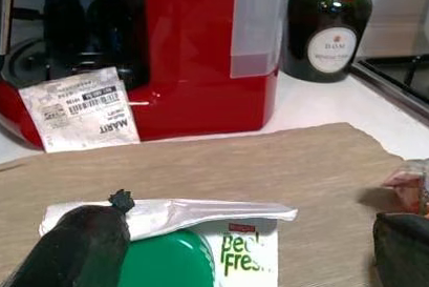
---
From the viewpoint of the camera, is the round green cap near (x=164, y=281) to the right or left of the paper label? right
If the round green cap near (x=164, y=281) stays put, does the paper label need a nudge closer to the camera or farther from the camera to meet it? closer
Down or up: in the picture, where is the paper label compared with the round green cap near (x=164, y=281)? up
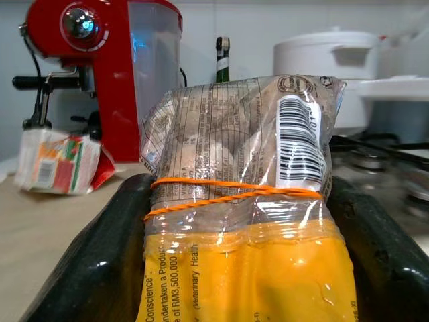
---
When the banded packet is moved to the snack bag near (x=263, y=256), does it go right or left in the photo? right
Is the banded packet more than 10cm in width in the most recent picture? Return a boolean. false
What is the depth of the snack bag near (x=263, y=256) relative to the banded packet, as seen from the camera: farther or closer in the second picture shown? closer
